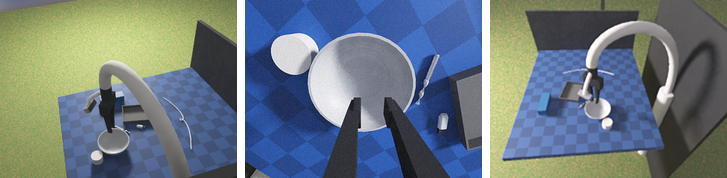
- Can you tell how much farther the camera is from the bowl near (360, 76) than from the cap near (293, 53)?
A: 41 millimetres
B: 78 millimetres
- A
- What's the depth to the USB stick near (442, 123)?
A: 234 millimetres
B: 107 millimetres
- A
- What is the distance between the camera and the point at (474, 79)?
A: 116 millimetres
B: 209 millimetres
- B
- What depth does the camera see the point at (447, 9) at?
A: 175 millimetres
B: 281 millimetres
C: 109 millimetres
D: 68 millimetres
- A
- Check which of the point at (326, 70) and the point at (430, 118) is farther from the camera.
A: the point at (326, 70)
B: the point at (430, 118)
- B
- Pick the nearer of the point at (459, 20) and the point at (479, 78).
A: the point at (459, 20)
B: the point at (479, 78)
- A
